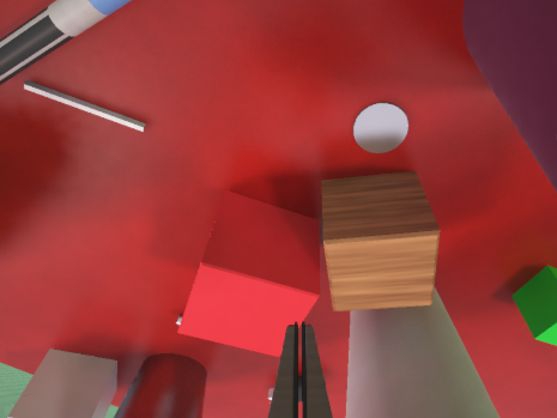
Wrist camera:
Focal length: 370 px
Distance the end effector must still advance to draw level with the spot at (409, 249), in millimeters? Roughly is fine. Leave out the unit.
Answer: 35
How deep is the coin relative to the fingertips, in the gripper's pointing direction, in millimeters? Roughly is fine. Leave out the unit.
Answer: 75
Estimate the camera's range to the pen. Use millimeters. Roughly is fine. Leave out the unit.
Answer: 119
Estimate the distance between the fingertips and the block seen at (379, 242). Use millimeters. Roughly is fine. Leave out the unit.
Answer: 45
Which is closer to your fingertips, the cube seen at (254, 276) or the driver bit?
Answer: cube
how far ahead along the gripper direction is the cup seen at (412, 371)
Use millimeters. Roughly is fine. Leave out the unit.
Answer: 16
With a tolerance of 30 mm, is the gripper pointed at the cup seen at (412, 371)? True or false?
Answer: false
